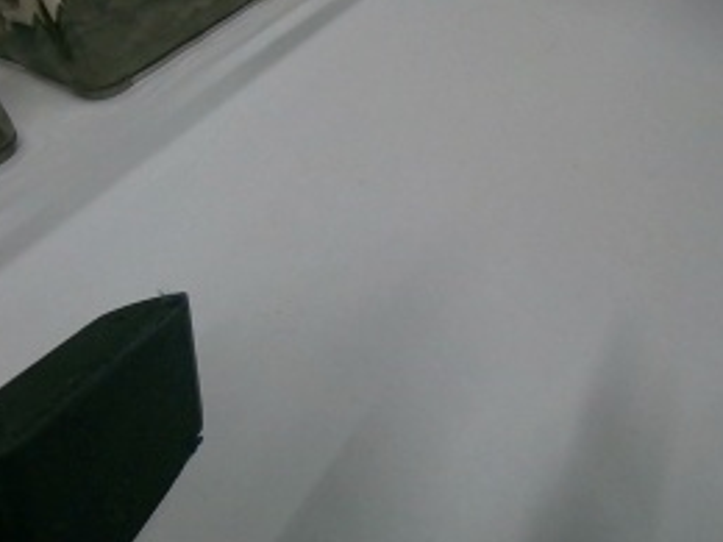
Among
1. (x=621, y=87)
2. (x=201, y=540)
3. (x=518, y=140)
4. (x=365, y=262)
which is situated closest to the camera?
(x=201, y=540)

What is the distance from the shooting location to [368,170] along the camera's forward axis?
0.616 feet

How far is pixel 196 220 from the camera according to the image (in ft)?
0.57

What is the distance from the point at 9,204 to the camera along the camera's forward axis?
17.8 cm

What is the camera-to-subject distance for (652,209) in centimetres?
17.8

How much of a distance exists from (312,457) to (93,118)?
13.5cm

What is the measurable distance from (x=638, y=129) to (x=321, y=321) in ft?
0.44

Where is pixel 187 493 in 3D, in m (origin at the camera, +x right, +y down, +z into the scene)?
(-0.035, 0.045, 0.127)

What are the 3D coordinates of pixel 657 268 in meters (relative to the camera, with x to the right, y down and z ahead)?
(0.084, -0.001, 0.163)

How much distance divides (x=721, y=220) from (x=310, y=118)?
135 mm

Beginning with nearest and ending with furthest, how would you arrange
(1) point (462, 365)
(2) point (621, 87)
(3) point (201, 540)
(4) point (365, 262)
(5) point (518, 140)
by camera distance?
(3) point (201, 540) → (1) point (462, 365) → (4) point (365, 262) → (5) point (518, 140) → (2) point (621, 87)

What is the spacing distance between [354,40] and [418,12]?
0.113 feet

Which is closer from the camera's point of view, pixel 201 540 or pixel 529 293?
pixel 201 540

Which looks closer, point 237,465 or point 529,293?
point 237,465

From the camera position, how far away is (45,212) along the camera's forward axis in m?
0.18

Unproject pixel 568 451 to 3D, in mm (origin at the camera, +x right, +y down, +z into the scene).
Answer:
(47, 41, 131)

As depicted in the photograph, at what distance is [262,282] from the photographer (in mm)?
161

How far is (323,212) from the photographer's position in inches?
6.94

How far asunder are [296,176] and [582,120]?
0.334 feet

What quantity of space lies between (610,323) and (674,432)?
32 mm

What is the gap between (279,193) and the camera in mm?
181

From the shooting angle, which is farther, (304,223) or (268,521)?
(304,223)

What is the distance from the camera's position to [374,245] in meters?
0.17
